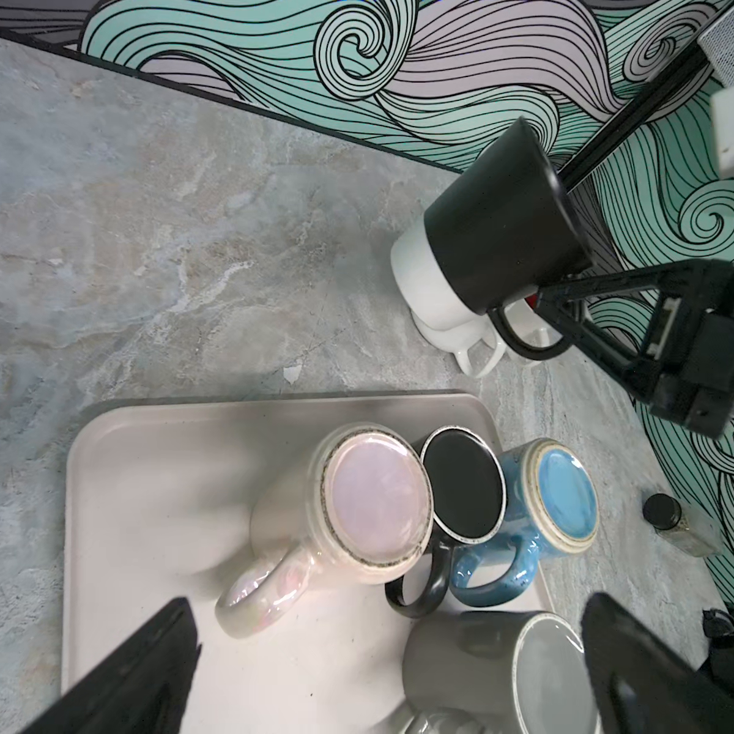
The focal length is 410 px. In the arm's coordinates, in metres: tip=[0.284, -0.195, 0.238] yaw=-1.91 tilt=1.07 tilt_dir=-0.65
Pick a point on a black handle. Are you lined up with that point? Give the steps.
Black handle: pixel (422, 607)
Going straight down, the gripper lands at: (239, 618)
Error right in the image ≈ 0.122 m
Error up in the image ≈ 0.007 m
Image right, in the arm's axes = (cos(yaw), sin(yaw)) = (cos(-1.91), sin(-1.91)) = (-0.333, -0.943)
Image up, in the arm's axes = (-sin(yaw), cos(yaw)) = (0.943, -0.333)
Move = error right * image right + error up * image up = 0.122 * (-0.333, -0.943) + 0.007 * (0.943, -0.333) = (-0.034, -0.117) m
New position = tip + move = (0.284, -0.195) + (-0.034, -0.117) = (0.250, -0.312) m
Length of the move = sqrt((-0.034)^2 + (-0.117)^2) = 0.122 m
Lined up (within 0.02 m)? 0.122 >= 0.02, so no
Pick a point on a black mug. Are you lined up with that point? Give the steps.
Black mug: pixel (463, 467)
Going straight down, the gripper lands at: (239, 618)
Error right in the image ≈ 0.142 m
Error up in the image ≈ 0.093 m
Image right, in the arm's axes = (cos(yaw), sin(yaw)) = (cos(-1.91), sin(-1.91)) = (-0.333, -0.943)
Image up, in the arm's axes = (-sin(yaw), cos(yaw)) = (0.943, -0.333)
Move = error right * image right + error up * image up = 0.142 * (-0.333, -0.943) + 0.093 * (0.943, -0.333) = (0.040, -0.165) m
New position = tip + move = (0.284, -0.195) + (0.040, -0.165) = (0.324, -0.360) m
Length of the move = sqrt(0.040^2 + (-0.165)^2) = 0.170 m
Lined up (within 0.02 m)? 0.170 >= 0.02, so no
